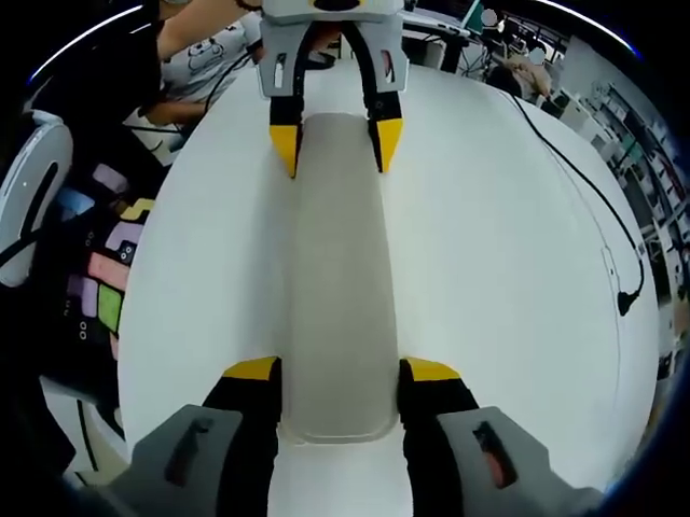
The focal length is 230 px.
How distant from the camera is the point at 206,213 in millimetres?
163

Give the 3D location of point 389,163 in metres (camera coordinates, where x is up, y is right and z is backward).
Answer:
(0.084, 0.043, -0.187)

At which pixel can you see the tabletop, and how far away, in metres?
[486, 268], 0.147 metres

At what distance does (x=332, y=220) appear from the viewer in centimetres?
12.2

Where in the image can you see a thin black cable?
[612,206]

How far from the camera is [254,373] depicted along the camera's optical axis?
0.09m

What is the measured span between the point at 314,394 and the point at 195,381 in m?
0.09

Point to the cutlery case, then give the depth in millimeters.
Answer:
[332,268], 111 millimeters

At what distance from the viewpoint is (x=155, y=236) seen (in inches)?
6.09

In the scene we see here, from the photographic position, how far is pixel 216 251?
0.15 meters

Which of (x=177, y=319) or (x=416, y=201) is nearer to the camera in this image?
(x=177, y=319)

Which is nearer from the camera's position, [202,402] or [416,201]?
[202,402]

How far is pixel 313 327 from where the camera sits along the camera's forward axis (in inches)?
3.92

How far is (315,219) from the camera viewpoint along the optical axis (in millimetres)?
123

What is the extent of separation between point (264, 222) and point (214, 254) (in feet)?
0.15

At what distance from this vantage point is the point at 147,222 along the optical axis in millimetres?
162

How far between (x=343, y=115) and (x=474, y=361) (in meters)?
0.21

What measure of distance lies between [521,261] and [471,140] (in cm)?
15.9

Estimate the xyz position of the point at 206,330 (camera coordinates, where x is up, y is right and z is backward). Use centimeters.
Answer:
(-4.8, -8.8, -12.5)

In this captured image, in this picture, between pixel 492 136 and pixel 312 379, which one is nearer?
pixel 312 379
